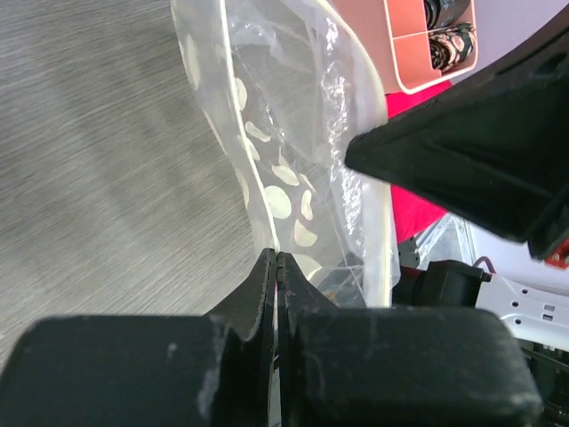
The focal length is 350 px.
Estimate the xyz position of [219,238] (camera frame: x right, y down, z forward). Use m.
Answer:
(-0.065, 0.023, 0.343)

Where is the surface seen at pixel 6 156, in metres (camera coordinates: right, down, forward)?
(-0.187, -0.040, 0.232)

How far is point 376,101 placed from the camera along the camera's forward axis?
154mm

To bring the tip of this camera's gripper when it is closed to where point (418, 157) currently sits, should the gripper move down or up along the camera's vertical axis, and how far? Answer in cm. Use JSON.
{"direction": "up", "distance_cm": 4.2}

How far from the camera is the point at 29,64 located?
0.778 feet

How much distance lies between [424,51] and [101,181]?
42.2 cm

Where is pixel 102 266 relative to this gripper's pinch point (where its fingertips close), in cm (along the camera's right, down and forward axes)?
(-14.1, 2.2, 12.5)

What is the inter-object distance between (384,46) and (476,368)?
411 millimetres

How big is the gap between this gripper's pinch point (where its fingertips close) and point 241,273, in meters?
0.222

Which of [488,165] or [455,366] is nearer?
[455,366]

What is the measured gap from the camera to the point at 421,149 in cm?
14.1

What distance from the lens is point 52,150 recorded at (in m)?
0.248

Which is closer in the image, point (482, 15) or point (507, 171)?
point (507, 171)

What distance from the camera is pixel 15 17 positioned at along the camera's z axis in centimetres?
23.1

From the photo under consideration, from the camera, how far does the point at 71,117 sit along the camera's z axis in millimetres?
255

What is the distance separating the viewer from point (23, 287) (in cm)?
24.1

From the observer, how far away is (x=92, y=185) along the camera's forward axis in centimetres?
26.6

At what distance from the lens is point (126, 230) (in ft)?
0.936

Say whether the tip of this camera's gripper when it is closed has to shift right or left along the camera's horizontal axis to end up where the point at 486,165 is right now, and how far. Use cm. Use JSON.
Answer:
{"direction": "right", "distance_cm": 8.0}

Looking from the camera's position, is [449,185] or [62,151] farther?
[62,151]

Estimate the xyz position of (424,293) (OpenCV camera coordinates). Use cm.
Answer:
(17.7, 9.9, 44.1)

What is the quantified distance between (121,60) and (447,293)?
0.417 m

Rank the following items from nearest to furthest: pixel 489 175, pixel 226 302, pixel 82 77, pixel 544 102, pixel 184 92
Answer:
pixel 226 302 < pixel 544 102 < pixel 489 175 < pixel 82 77 < pixel 184 92

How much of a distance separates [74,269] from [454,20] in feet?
1.855

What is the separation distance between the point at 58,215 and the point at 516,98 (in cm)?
28.2

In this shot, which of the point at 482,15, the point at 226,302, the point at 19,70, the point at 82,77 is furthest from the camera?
the point at 482,15

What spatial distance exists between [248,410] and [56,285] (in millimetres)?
255
